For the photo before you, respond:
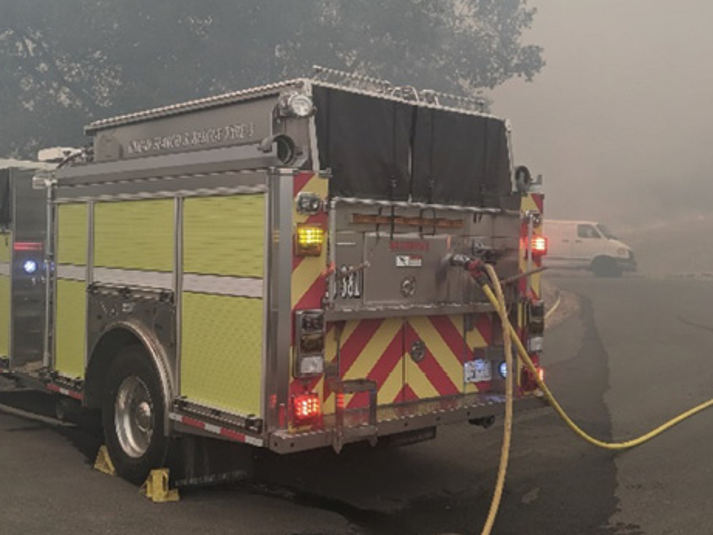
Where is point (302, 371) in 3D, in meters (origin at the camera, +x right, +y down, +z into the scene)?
(-0.34, 0.66, 5.36)

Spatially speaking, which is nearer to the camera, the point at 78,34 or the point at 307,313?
the point at 307,313

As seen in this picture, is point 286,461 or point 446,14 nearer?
point 286,461

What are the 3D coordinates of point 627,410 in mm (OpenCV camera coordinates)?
(3068, 1623, 9446)

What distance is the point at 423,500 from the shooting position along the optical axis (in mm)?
6420

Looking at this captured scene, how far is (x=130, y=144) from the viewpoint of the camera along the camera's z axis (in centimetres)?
722

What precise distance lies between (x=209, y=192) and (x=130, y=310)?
4.57 ft

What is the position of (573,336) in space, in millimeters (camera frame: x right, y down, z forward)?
(4127, 1313, 15938)

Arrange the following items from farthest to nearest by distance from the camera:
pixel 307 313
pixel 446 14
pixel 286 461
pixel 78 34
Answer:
pixel 446 14, pixel 78 34, pixel 286 461, pixel 307 313

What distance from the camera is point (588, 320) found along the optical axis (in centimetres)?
1814

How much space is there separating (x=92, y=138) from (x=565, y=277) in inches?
1062

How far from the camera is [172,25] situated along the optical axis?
19.6 m

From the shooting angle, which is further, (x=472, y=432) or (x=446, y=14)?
(x=446, y=14)

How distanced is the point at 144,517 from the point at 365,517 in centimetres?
151

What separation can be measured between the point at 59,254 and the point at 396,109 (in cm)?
344

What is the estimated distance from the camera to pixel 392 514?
609 cm

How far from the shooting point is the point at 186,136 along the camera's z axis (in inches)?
261

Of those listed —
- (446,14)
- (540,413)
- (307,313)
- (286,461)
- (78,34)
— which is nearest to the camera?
(307,313)

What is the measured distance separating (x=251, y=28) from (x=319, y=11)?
1.92 meters

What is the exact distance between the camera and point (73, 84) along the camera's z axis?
825 inches

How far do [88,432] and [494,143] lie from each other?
4939mm

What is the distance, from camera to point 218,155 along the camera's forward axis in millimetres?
5799

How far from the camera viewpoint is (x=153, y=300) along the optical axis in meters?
6.43
